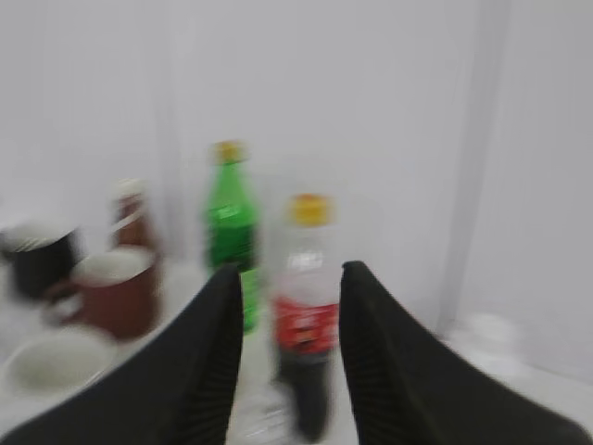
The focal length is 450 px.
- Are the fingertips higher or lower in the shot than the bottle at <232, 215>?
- In the shot, the fingertips appear lower than the bottle at <232, 215>.
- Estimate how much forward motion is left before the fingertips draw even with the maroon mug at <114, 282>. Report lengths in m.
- That'd be 0.300 m.
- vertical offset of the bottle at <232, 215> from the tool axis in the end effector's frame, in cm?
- Move the gripper 12.3 cm down.
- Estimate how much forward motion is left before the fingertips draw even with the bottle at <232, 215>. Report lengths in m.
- That'd be 0.311 m.
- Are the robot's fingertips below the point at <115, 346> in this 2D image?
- No.
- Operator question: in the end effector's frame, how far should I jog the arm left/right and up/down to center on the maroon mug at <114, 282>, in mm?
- You'd move 179 mm left and 193 mm down.
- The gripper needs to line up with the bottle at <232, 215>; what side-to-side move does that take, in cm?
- I'd say 5.7 cm left.
